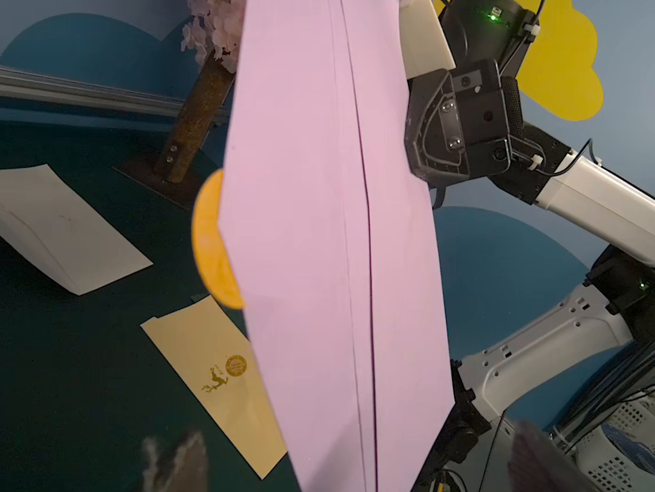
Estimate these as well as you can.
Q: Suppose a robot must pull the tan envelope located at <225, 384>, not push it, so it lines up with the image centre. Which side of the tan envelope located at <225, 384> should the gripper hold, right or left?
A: Right
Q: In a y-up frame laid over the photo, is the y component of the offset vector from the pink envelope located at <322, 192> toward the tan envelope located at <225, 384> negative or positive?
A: Negative
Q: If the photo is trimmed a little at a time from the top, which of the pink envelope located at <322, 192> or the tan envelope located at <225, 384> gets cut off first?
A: The pink envelope
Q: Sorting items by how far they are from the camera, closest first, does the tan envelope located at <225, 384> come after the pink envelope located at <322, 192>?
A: Yes
